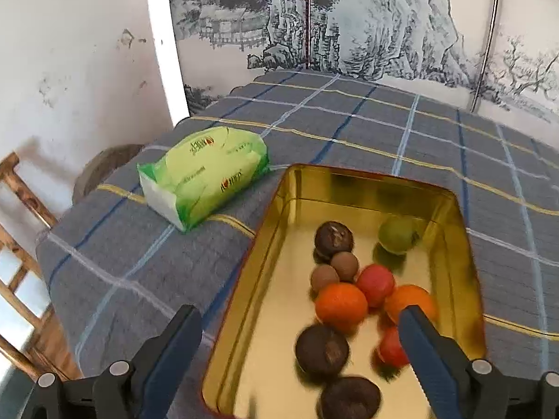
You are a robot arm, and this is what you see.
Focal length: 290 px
Were the wrist camera rolled upside down about its lens axis, would the green tissue pack show up to the left or right of the small orange fruit at [339, 302]?
right

Suppose the small orange fruit at [339, 302] slid a tiny bit left within the picture. Would its on-screen distance from the green tissue pack grow?
no

To bring the camera into contact with one of the small orange fruit at [339, 302] or the green tissue pack, which needs less travel?
the small orange fruit

If the gripper traveled in a straight line from the camera to each object, which trip would be longer, the small orange fruit at [339, 302] or the green tissue pack?
the green tissue pack

